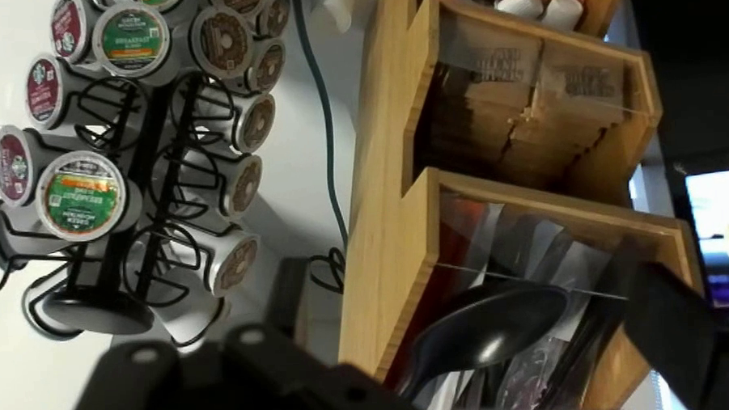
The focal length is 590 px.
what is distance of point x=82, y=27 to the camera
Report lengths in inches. Approx. 15.9 inches
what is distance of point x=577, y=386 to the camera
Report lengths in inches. Approx. 15.5 inches
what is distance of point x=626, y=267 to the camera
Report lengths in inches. Approx. 14.7 inches
